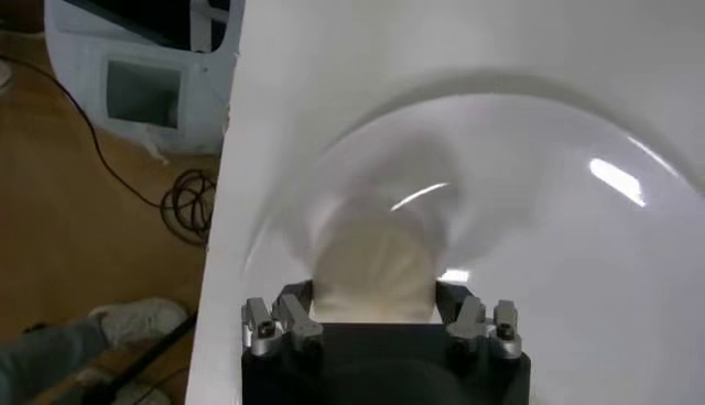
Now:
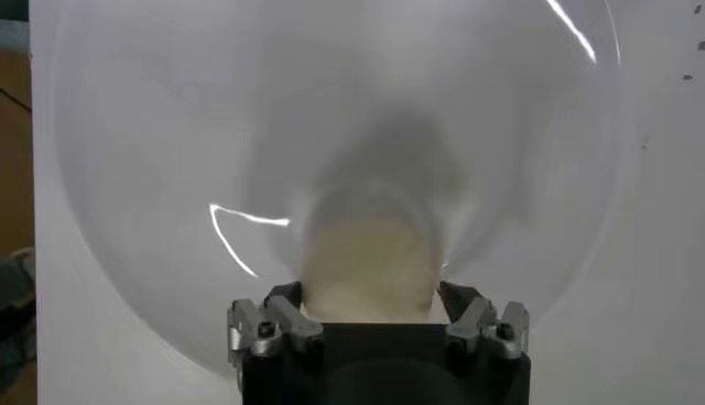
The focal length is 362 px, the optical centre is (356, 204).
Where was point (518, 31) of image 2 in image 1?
[632, 253]
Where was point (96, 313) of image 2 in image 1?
out of view
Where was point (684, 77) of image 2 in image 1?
out of view
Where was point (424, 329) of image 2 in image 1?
on the gripper
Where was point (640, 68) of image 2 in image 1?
out of view
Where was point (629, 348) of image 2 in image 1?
out of view
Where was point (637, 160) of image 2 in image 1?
out of view
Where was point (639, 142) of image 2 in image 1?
out of view
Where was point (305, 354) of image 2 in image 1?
on the gripper
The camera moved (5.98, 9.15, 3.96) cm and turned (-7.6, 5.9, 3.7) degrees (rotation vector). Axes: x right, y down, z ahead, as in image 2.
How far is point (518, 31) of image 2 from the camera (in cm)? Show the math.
In image 1: (632, 253)
Lens distortion: small
With the camera's turn undone = (632, 253) rotated by (7.6, -5.9, -3.7) degrees = (577, 188)
Disparity in y = 188 - 31 = 157 px
Pixels from centre = 188 - 204 = -16 px
Depth = (focal length * move down - pixels from centre * move ahead) / disparity = (362 * 9.15 - (-16) * 3.96) / 157 = (3312.3 - (-63.36)) / 157 = 3375.66 / 157 = 21.5 cm
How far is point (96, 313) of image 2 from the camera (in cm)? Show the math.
In image 1: out of view, so can't triangulate
Depth by eye ~ 23.8 cm
